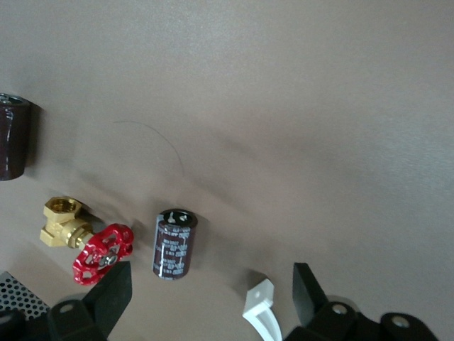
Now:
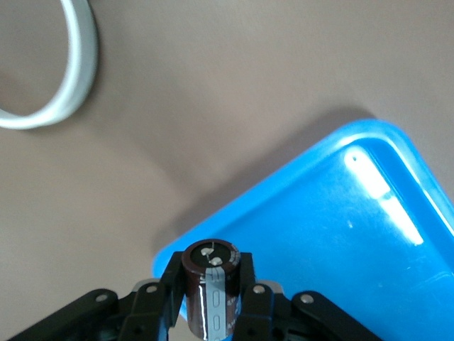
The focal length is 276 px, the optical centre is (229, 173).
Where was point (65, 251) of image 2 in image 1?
out of view
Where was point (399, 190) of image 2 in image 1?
out of view
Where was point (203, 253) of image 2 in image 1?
moved
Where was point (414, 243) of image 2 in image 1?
out of view
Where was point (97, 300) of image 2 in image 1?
on the gripper
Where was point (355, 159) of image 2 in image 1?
out of view
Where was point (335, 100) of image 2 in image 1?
out of view
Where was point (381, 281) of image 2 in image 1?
out of view
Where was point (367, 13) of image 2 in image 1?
out of view
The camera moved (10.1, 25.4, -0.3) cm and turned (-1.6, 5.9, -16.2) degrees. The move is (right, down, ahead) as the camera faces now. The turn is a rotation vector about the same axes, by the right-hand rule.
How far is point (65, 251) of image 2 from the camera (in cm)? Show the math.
Match in image 1: out of view, so can't triangulate
Depth ≈ 32.0 cm
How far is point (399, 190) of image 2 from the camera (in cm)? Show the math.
Match in image 1: out of view, so can't triangulate
Depth ≈ 23.9 cm
